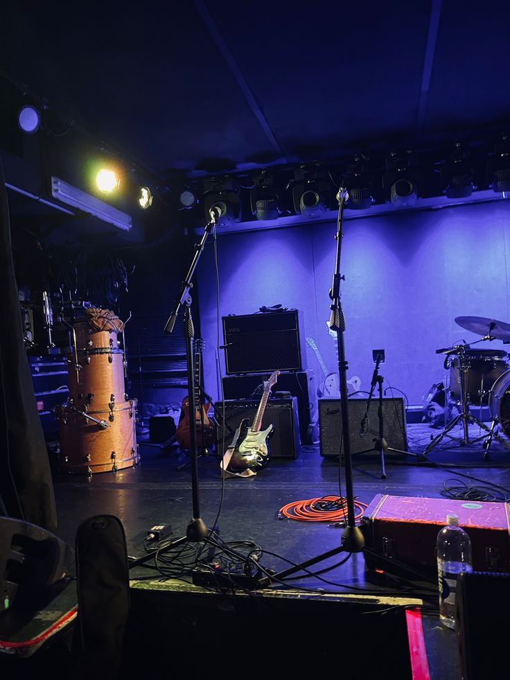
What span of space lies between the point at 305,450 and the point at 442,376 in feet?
8.40

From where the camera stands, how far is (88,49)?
12.0ft

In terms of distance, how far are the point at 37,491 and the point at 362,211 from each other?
5715 mm

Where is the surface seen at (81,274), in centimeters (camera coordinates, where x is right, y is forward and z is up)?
(-225, 620, 85)

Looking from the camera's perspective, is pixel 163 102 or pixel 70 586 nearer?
pixel 70 586

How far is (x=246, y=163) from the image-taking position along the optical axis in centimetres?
603

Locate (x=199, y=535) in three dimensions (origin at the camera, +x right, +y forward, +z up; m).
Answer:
(-0.25, 2.13, -0.87)

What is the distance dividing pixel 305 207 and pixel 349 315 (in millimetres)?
1774

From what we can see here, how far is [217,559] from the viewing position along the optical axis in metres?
2.20

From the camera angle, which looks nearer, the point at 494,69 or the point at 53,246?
the point at 494,69

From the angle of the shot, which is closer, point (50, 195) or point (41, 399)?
point (50, 195)

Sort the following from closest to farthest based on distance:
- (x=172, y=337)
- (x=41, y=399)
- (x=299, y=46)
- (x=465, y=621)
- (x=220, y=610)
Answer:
(x=465, y=621), (x=220, y=610), (x=299, y=46), (x=41, y=399), (x=172, y=337)

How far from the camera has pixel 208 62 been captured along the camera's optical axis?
12.8 ft

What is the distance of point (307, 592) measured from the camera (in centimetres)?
182

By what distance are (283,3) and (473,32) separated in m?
1.55

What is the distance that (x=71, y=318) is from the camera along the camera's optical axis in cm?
483

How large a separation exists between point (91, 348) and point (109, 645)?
11.0 feet

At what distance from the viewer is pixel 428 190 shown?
6.04 m

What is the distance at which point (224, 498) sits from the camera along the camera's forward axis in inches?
134

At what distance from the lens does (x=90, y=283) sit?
648 cm

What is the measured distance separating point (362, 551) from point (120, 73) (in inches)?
156

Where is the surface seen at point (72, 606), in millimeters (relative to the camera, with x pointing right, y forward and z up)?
(-726, 1896, -1058)

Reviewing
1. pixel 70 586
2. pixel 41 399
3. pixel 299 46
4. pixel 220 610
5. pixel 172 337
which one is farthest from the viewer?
pixel 172 337
